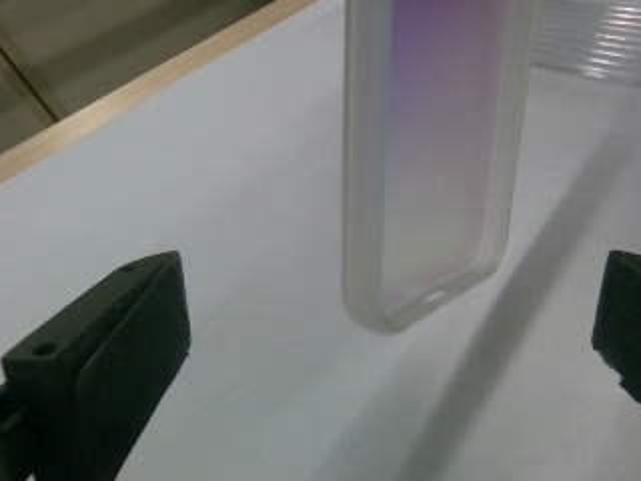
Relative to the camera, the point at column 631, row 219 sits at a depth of 17.8 centimeters.
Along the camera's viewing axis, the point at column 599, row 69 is 24.8 centimeters out.
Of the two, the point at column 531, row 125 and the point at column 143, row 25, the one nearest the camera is the point at column 531, row 125.
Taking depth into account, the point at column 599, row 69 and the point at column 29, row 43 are 139.7 centimeters apart.
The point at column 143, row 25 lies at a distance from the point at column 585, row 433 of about 158.7 centimeters.
